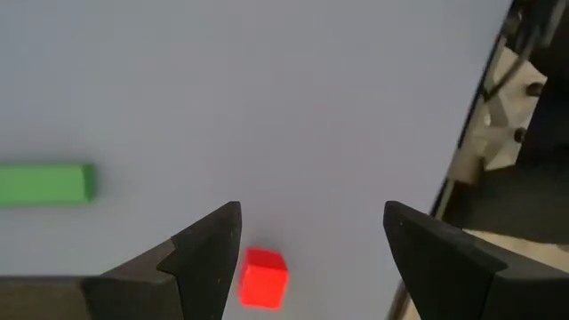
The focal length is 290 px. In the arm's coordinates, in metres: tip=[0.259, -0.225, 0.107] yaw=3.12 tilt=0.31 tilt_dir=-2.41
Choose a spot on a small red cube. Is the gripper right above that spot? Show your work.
Small red cube: at (264, 277)
Going straight down, the gripper lands at: (270, 172)
Offset right in the picture ~ -0.008 m
Offset up in the picture ~ -0.071 m
Picture right, in the arm's axes = (cos(yaw), sin(yaw)) = (cos(3.12), sin(3.12)) = (-1.000, 0.022)
Picture up, in the arm's axes = (-sin(yaw), cos(yaw)) = (-0.022, -1.000)
Move = offset right * picture right + offset up * picture up = -0.008 * (-1.000, 0.022) + (-0.071) * (-0.022, -1.000) = (0.010, 0.071) m
New position = tip + move = (0.259, -0.225) + (0.010, 0.071) = (0.269, -0.154) m
Distance to move = sqrt(0.010**2 + 0.071**2) = 0.072 m
Lined up (within 0.02 m)? 0.072 >= 0.02, so no
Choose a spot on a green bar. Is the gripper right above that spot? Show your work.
Green bar: at (46, 184)
Going straight down, the gripper lands at: (270, 172)
Offset right in the picture ~ -0.138 m
Offset up in the picture ~ -0.002 m
Picture right, in the arm's axes = (cos(yaw), sin(yaw)) = (cos(3.12), sin(3.12)) = (-1.000, 0.022)
Picture up, in the arm's axes = (-sin(yaw), cos(yaw)) = (-0.022, -1.000)
Move = offset right * picture right + offset up * picture up = -0.138 * (-1.000, 0.022) + (-0.002) * (-0.022, -1.000) = (0.138, -0.001) m
New position = tip + move = (0.259, -0.225) + (0.138, -0.001) = (0.397, -0.226) m
Distance to move = sqrt(0.138**2 + (-0.001)**2) = 0.138 m
Lined up (within 0.02 m)? 0.138 >= 0.02, so no
